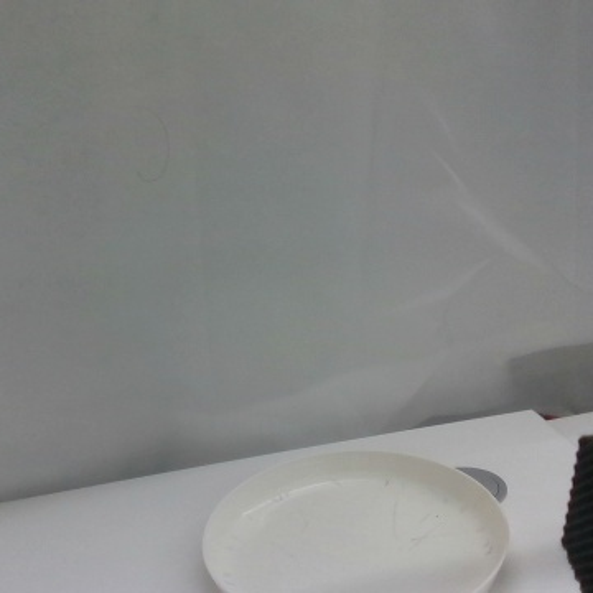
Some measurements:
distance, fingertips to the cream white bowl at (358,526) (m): 0.40
